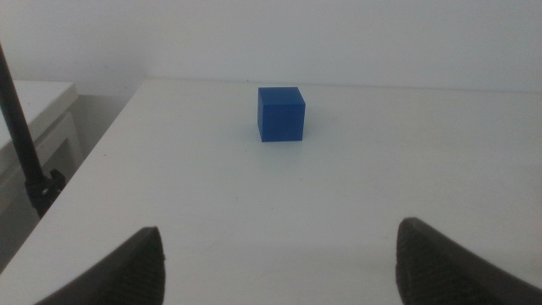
The gap between the jaw tips and the dark stand pole is about 44.8 centimeters.
Measured from the camera, the dark thin rod is 41.8 centimeters away.
Distance from the claw tips to the blue cube is estimated at 33.8 centimeters.
For alignment with the dark thin rod, the direction of travel is left.
